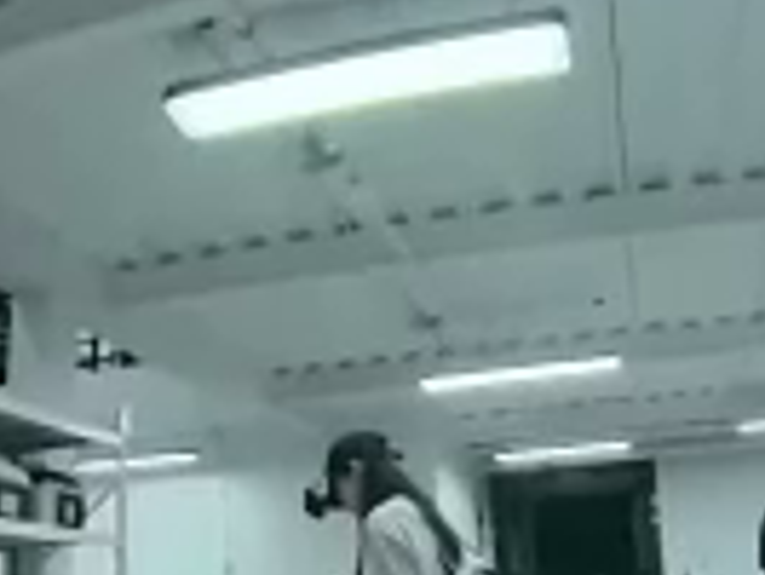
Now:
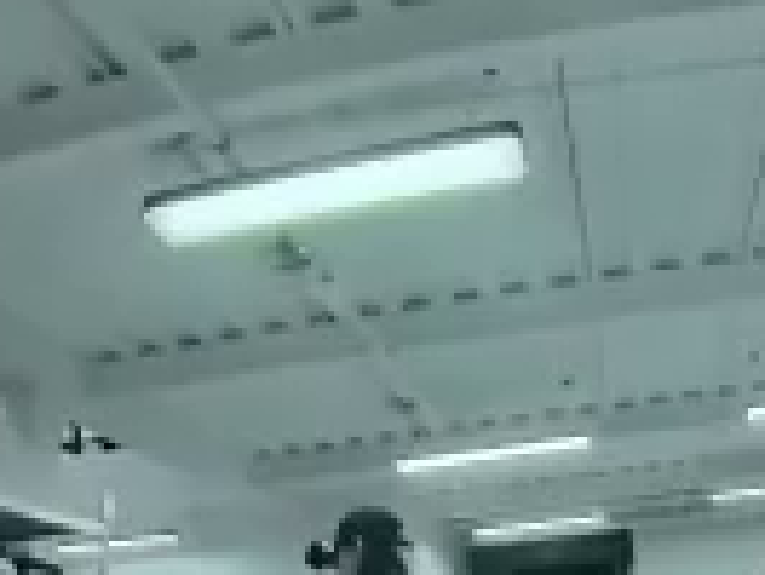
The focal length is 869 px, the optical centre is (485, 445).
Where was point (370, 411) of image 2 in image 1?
[395, 328]
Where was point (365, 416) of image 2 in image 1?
[389, 334]
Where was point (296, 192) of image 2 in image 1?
[326, 83]
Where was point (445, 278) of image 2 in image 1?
[477, 186]
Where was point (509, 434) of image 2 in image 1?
[536, 354]
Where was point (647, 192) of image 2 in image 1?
[692, 95]
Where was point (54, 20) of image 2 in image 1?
out of view
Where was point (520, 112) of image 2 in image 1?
out of view
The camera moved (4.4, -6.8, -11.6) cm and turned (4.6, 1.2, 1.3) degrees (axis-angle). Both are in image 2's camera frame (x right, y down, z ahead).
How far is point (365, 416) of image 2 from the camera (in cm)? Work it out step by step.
In image 1: (389, 334)
Lens distortion: small
With the camera's turn undone = (389, 334) rotated by (-4.6, -1.2, -1.3) degrees = (370, 407)
Disparity in y = 407 - 416 = -9 px, too small to triangulate
Depth by eye ≈ 527.1 cm
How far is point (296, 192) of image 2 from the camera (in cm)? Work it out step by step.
In image 1: (326, 83)
Lens distortion: too large to triangulate
Depth by eye ≈ 251.0 cm
